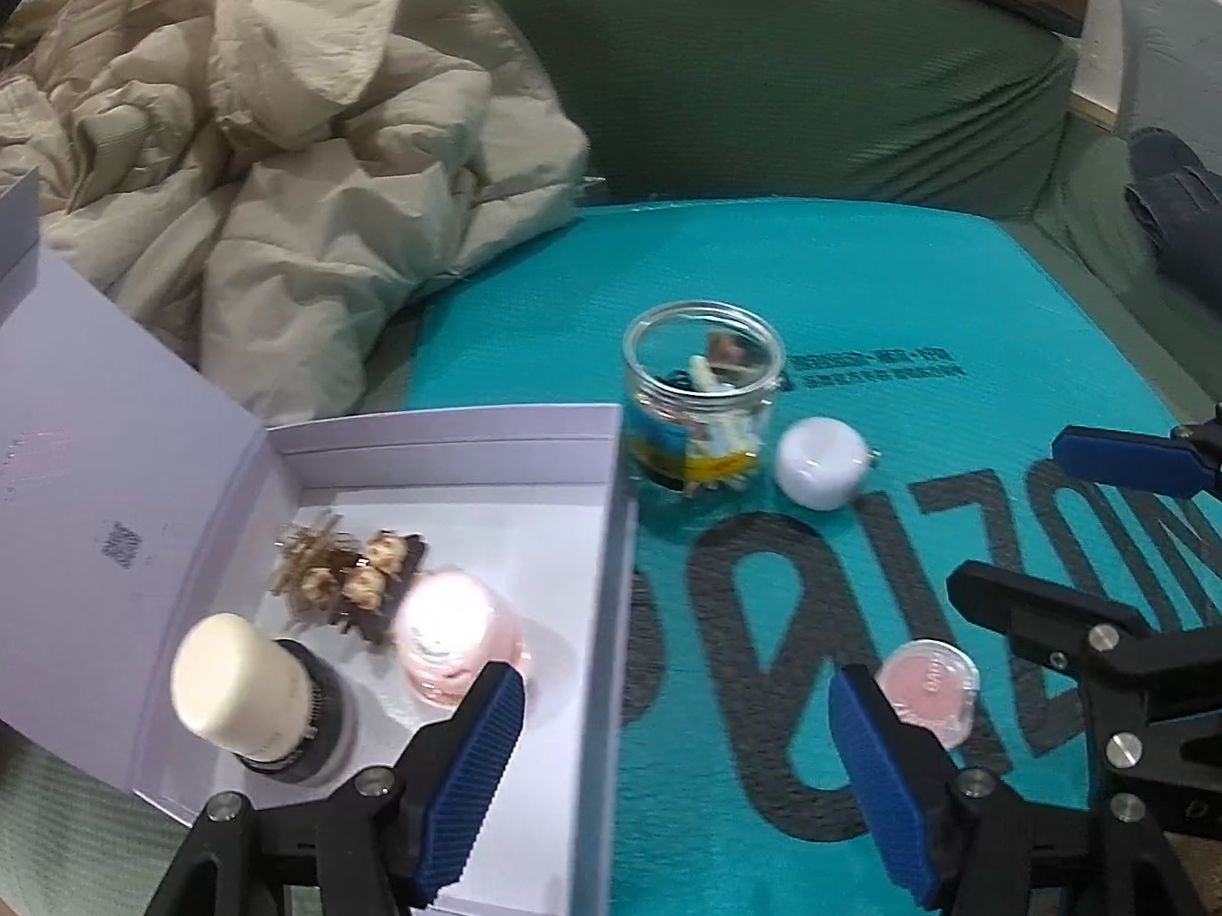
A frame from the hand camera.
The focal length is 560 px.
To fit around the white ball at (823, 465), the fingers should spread 4.8 centimetres.
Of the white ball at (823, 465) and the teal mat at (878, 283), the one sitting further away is the teal mat.
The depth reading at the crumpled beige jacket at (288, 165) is 25.9 centimetres.
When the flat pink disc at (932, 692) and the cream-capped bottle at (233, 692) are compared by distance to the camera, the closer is the cream-capped bottle.
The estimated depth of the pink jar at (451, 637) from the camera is 19.8 centimetres.
